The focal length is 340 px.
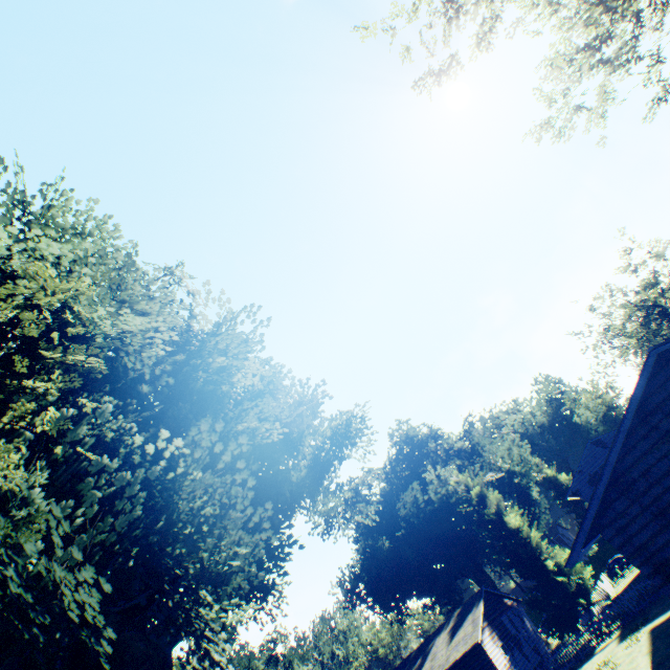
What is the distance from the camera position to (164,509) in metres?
16.1

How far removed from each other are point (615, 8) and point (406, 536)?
44.9m

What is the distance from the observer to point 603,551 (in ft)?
173

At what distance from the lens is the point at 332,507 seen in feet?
106

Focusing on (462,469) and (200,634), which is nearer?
(200,634)

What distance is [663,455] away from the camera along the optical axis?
30.9 ft

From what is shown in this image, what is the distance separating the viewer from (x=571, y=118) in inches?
694

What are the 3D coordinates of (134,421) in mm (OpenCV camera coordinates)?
(-9533, 4107, 15930)

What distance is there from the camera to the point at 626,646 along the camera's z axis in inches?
776

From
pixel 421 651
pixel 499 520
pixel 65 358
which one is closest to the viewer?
pixel 65 358

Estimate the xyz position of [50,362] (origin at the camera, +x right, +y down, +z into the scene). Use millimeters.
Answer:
(-7696, 751, 9070)

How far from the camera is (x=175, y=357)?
911 inches

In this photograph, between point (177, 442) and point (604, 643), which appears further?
point (604, 643)

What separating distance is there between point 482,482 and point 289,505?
21402mm

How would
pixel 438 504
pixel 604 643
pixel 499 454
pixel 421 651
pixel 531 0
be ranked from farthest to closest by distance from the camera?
pixel 499 454, pixel 438 504, pixel 421 651, pixel 604 643, pixel 531 0

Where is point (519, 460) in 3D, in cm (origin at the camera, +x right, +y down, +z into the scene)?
(2384, 1614, 4322)

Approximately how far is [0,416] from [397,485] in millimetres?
43156

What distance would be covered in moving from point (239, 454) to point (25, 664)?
12.8 m

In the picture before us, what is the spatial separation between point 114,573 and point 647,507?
17.5 metres

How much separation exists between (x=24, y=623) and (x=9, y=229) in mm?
14825

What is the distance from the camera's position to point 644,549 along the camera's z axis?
9062 millimetres

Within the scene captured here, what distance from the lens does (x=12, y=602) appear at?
956 cm

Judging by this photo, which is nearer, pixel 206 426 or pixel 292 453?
pixel 206 426
